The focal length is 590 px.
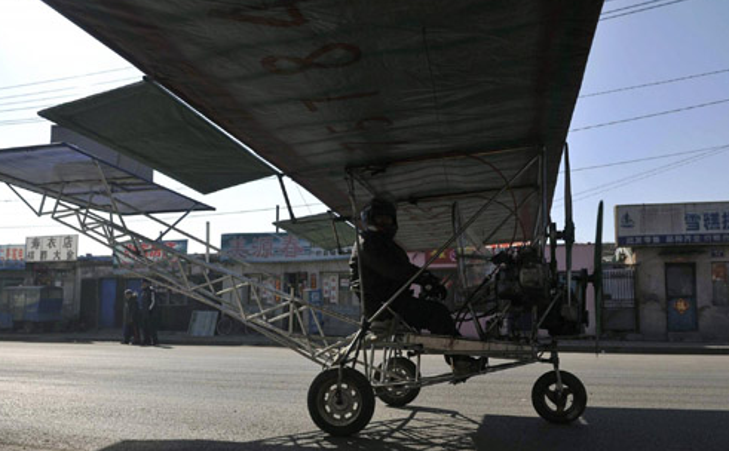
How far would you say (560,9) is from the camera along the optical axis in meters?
3.28

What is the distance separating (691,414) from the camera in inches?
231

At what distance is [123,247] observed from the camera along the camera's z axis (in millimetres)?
6570

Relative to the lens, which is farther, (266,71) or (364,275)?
(364,275)

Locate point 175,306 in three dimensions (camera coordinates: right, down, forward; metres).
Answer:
(-9.02, 3.88, 28.57)

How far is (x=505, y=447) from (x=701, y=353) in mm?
15070

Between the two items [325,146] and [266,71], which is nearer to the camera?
[266,71]

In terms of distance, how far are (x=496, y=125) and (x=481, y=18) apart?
1741 mm

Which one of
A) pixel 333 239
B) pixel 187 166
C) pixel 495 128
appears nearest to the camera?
pixel 495 128

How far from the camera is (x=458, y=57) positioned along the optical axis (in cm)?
394

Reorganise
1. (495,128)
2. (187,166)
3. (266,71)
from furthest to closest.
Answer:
(187,166) → (495,128) → (266,71)

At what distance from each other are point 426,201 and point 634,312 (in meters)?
17.3

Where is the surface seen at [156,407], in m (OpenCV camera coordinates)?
(-2.34, 2.05, 6.69)

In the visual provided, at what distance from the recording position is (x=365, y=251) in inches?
219

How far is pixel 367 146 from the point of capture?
5.57 metres

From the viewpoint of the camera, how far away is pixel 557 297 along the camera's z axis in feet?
17.7

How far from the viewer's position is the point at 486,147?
5671mm

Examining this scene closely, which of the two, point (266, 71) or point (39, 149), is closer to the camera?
point (266, 71)

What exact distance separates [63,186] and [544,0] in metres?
5.76

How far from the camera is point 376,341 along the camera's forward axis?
546cm

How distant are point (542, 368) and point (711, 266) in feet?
46.3

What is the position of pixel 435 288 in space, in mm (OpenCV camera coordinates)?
(672, 594, 5562)

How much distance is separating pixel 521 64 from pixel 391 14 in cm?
108
